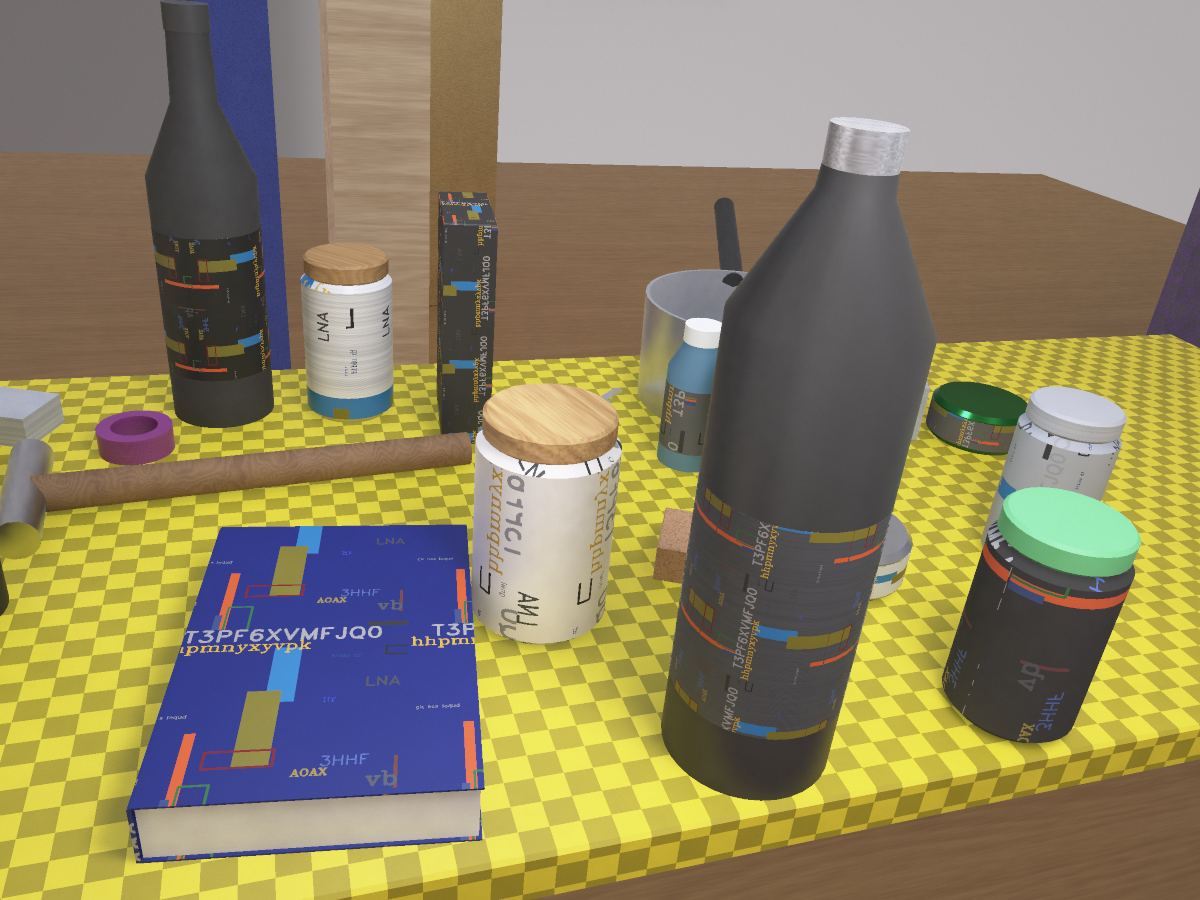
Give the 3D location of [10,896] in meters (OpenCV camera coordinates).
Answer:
(-0.240, 0.182, 0.401)

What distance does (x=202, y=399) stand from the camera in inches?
29.79

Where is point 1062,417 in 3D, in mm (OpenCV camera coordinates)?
(293, -21, 625)

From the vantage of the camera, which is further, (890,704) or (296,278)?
(296,278)

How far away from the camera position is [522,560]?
0.537 metres

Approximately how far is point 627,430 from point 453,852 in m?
0.443

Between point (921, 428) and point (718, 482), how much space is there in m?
0.515

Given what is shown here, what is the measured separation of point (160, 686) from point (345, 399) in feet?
1.025

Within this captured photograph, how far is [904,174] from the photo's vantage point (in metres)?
5.764

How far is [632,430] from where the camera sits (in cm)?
82.7

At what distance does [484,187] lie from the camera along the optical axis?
301.6 centimetres

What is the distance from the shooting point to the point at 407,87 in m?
1.736

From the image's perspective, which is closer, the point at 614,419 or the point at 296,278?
the point at 614,419

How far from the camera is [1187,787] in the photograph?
154.1cm

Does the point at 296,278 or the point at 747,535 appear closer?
the point at 747,535

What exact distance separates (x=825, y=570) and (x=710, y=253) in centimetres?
365.1

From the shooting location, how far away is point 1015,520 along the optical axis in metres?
0.495

